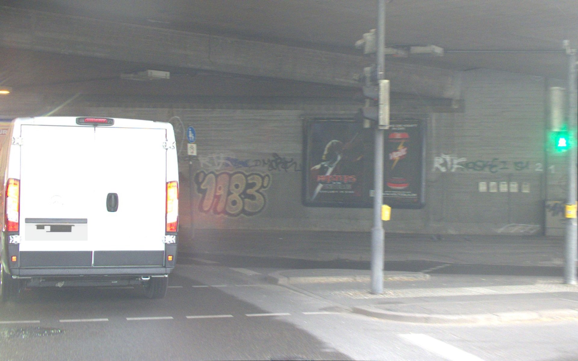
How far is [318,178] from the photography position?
1275 inches

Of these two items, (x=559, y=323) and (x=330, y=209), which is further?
(x=330, y=209)

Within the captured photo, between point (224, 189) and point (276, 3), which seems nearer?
point (276, 3)

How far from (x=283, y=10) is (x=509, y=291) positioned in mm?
6339

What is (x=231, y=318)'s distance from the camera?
11092 millimetres

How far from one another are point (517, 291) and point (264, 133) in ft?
65.0

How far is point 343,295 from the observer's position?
527 inches

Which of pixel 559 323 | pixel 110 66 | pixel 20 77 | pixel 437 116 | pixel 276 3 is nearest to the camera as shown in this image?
pixel 559 323

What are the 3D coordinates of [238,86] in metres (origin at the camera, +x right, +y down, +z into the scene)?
(-1.42, -2.61, 30.00)

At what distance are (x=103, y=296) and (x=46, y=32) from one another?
12336mm

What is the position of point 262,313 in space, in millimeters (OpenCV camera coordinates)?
(-280, 1530, 11641)

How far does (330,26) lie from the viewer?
19.0 meters

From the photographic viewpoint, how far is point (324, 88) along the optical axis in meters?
29.6

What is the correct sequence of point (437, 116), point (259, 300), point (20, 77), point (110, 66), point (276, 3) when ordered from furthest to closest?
point (437, 116)
point (20, 77)
point (110, 66)
point (276, 3)
point (259, 300)

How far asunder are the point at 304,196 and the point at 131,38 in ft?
34.1

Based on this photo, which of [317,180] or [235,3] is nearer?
[235,3]

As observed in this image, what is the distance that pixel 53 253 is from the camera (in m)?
11.4

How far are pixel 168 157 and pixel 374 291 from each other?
367 cm

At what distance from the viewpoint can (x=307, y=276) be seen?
50.1ft

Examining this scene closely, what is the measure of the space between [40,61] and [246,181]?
9.68 meters

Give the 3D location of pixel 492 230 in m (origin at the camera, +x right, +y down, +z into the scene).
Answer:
(6.20, 1.62, 31.06)

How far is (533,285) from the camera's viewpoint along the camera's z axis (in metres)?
14.7

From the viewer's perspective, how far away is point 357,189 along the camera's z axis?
3208 cm
